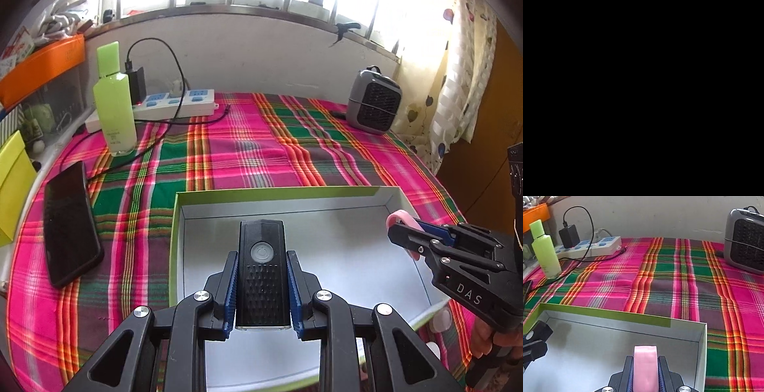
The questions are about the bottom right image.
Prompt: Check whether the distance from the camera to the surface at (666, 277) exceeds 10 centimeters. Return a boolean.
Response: true

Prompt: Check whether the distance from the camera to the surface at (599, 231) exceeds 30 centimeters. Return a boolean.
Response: true

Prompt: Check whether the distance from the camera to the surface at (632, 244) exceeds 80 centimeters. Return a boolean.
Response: false

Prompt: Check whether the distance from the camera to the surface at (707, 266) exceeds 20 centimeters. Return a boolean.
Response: true

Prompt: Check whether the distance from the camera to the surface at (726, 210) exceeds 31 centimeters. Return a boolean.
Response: true

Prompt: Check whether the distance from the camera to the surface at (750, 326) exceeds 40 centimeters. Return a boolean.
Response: false

